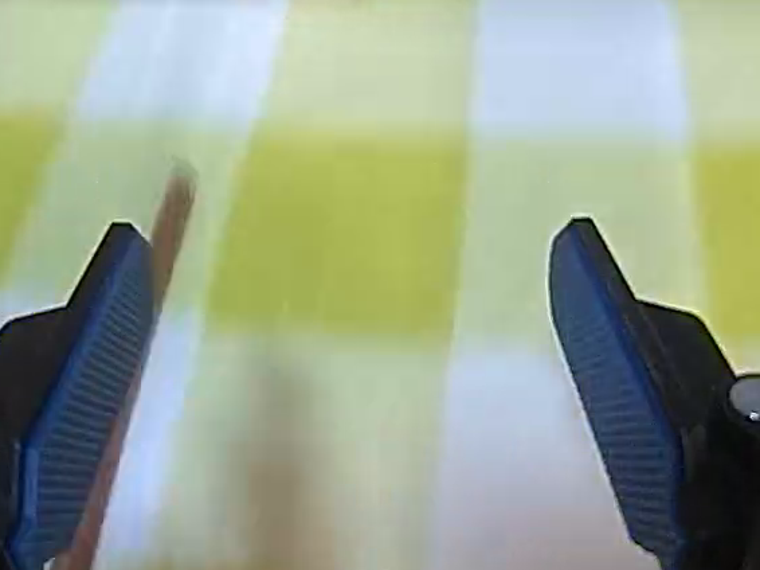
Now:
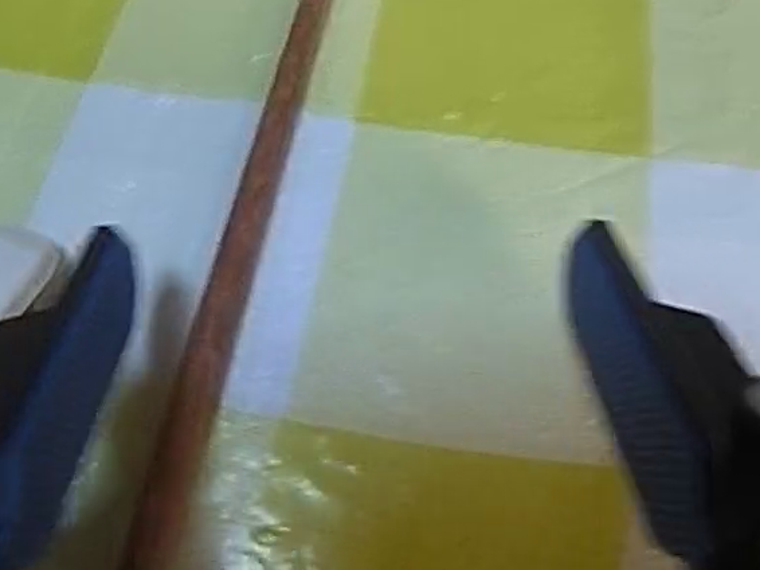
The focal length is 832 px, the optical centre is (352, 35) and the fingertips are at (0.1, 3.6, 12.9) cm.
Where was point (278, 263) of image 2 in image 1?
[143, 447]
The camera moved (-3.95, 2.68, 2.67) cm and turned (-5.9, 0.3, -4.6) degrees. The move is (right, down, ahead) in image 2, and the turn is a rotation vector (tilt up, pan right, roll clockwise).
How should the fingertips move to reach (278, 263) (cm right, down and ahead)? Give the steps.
In image 1: (143, 447)
Lens distortion: too large to triangulate
Estimated depth ~ 13.9 cm
Right of the camera = (x - centre x) * depth / focal length = (278 - 352) * 13.9 / 832 = -1.2 cm
Down from the camera = (y - centre y) * depth / focal length = (263 - 35) * 13.9 / 832 = 3.8 cm
From the fingertips = (right, down, depth) - fingertips = (-1.2, 3.8, 13.9) - (0.1, 3.6, 12.9) = (-1.3, 0.2, 1.0) cm
Between the fingers? maybe
